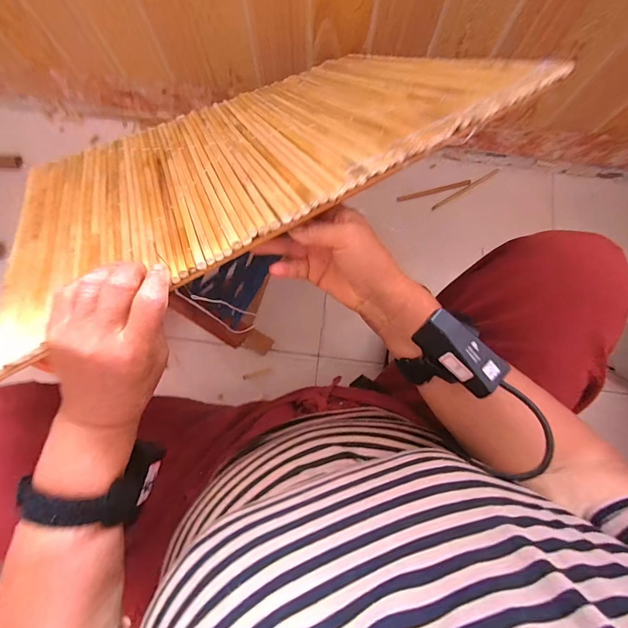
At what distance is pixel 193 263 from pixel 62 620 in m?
0.258

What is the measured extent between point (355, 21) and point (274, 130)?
0.325 meters

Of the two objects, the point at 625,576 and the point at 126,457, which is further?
the point at 126,457

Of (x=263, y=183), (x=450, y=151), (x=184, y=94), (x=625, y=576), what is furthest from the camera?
(x=450, y=151)

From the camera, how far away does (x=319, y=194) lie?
29.3 centimetres

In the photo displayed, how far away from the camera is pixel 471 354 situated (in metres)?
0.262

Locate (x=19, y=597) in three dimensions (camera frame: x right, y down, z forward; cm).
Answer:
(-19.2, 18.6, 23.4)

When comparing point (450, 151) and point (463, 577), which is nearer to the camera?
point (463, 577)

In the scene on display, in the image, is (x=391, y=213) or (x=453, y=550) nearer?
(x=453, y=550)

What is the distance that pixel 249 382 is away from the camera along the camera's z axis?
2.468 feet

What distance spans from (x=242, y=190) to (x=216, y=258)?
0.310ft

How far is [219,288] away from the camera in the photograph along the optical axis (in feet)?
1.711

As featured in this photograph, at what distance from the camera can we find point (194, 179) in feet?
1.298

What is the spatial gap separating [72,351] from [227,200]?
0.184 metres

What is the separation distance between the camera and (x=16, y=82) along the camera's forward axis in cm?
79.2

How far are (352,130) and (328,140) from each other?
26mm

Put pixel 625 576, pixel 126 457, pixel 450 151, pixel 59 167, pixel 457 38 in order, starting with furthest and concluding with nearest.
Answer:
pixel 450 151, pixel 457 38, pixel 59 167, pixel 126 457, pixel 625 576

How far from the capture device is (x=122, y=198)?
16.26 inches

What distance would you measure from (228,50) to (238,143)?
0.370 meters

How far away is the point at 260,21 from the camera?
60.0cm

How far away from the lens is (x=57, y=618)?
9.26 inches

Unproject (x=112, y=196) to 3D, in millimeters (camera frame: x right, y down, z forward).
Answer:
(-237, -138, 421)

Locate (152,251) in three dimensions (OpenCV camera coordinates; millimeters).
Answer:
(-143, -55, 317)
